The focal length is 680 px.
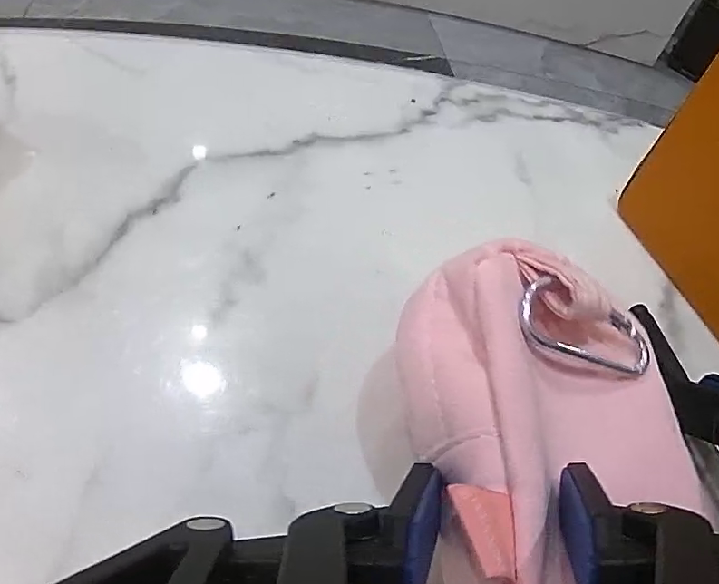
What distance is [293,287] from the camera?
0.240 metres

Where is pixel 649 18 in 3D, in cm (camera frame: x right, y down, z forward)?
(67.5, -68.0, 144.1)

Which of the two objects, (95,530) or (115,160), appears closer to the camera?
(95,530)

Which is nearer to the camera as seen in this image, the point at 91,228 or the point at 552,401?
the point at 552,401

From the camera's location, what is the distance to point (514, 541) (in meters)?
0.126

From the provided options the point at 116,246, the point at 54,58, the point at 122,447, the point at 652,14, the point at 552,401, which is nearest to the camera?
the point at 552,401

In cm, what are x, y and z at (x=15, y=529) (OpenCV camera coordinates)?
(-9.8, 6.2, 16.1)

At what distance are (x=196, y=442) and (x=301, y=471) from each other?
33 millimetres

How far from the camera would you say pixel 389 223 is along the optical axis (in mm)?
273

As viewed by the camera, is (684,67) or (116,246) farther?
(684,67)

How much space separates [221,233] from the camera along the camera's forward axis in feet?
0.811

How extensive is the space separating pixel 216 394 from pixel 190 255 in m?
0.057

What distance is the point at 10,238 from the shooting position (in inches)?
8.71

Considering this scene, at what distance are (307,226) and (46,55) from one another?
16.6 cm

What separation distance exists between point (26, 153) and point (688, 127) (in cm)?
28.7

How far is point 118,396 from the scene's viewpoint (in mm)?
196

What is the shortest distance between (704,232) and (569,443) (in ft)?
0.580

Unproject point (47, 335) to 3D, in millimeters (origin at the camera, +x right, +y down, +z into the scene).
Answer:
(-102, 13, 202)

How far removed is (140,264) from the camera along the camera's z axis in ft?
0.753

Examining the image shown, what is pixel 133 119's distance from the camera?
0.907 feet

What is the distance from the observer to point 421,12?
1371 millimetres

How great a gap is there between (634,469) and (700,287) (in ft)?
0.545

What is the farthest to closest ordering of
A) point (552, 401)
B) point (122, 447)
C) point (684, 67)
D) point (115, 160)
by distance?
1. point (684, 67)
2. point (115, 160)
3. point (122, 447)
4. point (552, 401)
